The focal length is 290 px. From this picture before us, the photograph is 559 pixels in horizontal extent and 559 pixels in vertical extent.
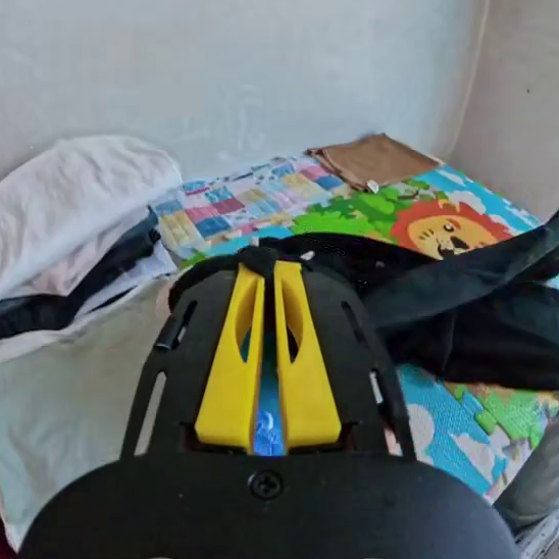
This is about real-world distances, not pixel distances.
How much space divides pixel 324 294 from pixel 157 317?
0.329 m

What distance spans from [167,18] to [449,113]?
162.6cm

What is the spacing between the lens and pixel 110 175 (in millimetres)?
409

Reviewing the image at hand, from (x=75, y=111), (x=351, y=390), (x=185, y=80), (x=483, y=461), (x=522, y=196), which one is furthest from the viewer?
(x=522, y=196)

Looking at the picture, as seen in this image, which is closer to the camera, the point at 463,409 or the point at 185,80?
the point at 463,409

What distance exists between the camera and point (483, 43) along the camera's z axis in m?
1.083

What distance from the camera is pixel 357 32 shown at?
0.761m

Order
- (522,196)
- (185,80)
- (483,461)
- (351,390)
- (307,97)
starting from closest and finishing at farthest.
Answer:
(351,390), (483,461), (185,80), (307,97), (522,196)

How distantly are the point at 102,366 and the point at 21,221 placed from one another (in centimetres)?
27.7

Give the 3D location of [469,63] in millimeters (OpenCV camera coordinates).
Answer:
(1147, -1243, 1169)

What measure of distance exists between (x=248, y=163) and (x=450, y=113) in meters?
1.367

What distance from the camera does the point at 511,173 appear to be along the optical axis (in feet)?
4.573

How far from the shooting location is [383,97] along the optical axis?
3.419 ft

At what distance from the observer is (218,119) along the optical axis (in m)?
0.767

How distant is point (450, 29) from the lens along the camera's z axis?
93.1 cm

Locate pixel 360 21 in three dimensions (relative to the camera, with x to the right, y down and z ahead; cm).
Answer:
(29.6, -89.8, 73.4)

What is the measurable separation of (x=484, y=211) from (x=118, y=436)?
1.054m

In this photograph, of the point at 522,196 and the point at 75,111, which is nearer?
the point at 75,111

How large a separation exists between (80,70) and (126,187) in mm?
412

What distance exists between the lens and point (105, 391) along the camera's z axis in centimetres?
30.4

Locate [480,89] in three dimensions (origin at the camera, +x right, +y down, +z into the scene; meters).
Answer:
(1.271, -1.147, 1.273)

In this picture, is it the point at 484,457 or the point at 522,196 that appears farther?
the point at 522,196

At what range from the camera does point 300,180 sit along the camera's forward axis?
0.899m
